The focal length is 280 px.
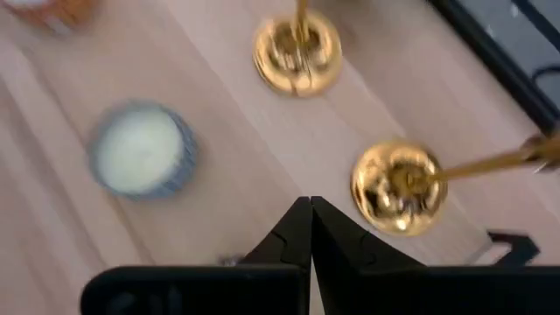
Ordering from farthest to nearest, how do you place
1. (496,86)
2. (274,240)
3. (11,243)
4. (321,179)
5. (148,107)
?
(496,86) → (11,243) → (321,179) → (148,107) → (274,240)

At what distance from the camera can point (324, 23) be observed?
20.8 centimetres

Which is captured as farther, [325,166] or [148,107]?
[325,166]

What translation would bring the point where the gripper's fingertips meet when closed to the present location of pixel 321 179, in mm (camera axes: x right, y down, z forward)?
(18, -4, 89)

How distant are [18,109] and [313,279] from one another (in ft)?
1.39

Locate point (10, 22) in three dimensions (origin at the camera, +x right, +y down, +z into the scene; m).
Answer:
(-0.367, -0.185, 0.379)

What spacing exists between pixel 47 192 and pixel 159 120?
0.28 m

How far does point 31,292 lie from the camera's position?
323 mm

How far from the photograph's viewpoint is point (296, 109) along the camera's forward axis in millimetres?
207

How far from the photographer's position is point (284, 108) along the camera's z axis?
20.7cm

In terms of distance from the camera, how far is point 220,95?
8.19 inches

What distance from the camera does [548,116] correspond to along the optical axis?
0.35 m

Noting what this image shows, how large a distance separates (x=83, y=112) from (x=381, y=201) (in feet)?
0.72

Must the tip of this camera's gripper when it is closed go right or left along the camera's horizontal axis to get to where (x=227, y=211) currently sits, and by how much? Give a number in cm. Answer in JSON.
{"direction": "left", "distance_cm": 4.8}

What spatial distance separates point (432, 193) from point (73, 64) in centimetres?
27.2

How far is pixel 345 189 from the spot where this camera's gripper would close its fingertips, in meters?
0.09

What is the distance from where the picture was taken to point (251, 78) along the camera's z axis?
211 mm

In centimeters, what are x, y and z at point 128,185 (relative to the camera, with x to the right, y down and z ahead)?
(-9.0, 1.6, 16.5)

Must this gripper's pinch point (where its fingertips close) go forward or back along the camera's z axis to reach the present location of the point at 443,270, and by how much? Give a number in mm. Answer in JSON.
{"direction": "back", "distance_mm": 75}

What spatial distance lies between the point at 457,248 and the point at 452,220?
19 millimetres

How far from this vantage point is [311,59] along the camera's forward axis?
0.655 ft

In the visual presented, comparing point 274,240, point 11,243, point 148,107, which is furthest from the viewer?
point 11,243

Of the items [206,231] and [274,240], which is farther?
[206,231]

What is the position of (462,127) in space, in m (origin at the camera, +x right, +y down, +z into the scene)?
(0.232, -0.041, 0.357)

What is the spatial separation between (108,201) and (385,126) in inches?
12.80

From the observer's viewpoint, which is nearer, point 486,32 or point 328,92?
point 328,92

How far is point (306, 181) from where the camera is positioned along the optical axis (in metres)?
0.20
